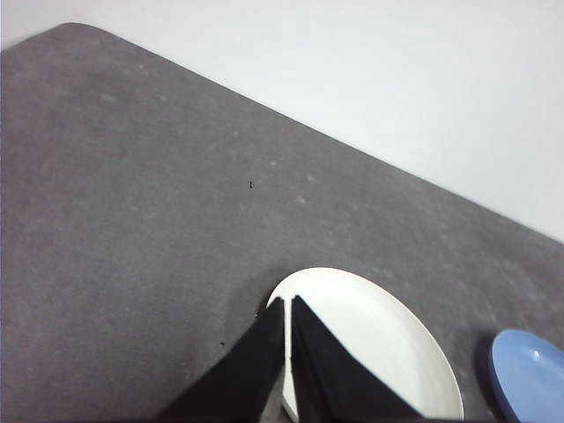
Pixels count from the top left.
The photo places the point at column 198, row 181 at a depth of 0.482 metres.
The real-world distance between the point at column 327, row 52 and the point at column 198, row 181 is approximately 0.359 metres.
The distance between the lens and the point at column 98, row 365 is 0.273 metres.
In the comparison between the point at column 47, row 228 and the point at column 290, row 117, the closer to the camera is the point at column 47, row 228.
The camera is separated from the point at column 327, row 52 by 0.687 metres.
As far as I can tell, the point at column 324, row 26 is 0.665 metres from the camera.
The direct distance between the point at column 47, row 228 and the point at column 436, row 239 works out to 0.551 metres.
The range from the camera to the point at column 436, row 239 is 0.660 metres.
